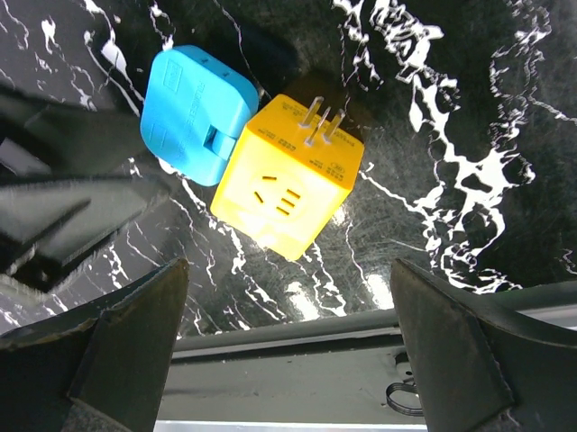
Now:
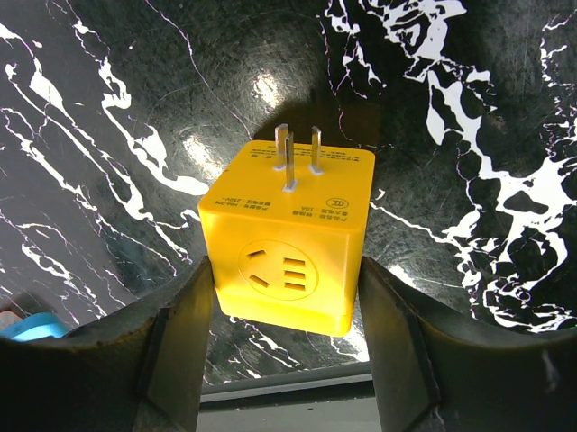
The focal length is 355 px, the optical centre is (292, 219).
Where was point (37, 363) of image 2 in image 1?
on the gripper
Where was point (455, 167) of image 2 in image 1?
[428, 150]
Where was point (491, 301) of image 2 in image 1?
[447, 264]
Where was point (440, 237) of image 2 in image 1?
[412, 206]
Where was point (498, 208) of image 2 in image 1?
[456, 185]
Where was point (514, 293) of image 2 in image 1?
[464, 258]
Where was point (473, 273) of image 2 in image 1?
[435, 238]
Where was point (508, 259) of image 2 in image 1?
[462, 228]
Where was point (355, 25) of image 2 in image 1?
[366, 35]
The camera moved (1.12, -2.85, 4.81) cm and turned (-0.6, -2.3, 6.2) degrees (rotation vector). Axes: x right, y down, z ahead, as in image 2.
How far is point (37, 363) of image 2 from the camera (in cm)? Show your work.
Match in image 1: it moves with the camera, so can't triangulate
Estimated depth ~ 4.5 cm
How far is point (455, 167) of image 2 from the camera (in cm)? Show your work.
Match in image 1: (428, 150)
Lens distortion: small
With the camera's turn undone = (428, 150) rotated by (0.6, 2.3, -6.2) degrees = (436, 130)
Disparity in y = 130 - 167 = -37 px
Pixels from centre = 130 - 219 = -89 px
Depth = (focal length * move down - pixels from centre * move ahead) / disparity = (355 * (-2.85) - (-89) * 4.81) / (-37) = (-1011.75 - (-428.09)) / (-37) = -583.66 / (-37) = 15.8 cm
